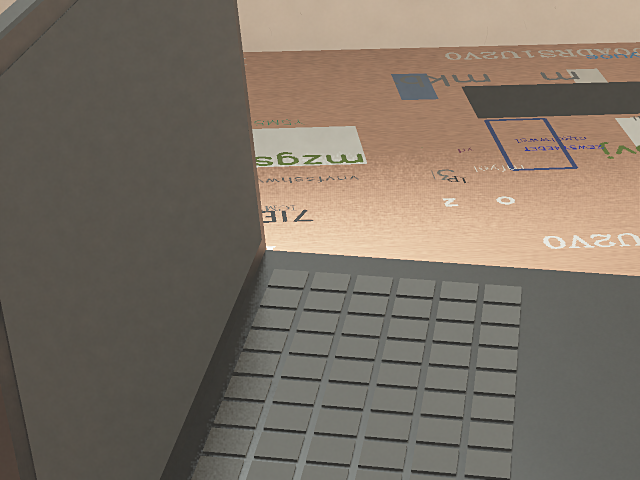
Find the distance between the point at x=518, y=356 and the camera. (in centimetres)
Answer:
61.2 cm
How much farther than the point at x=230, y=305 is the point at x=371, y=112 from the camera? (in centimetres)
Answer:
27.0 cm
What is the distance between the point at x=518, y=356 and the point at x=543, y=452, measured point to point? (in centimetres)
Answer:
7.0 cm
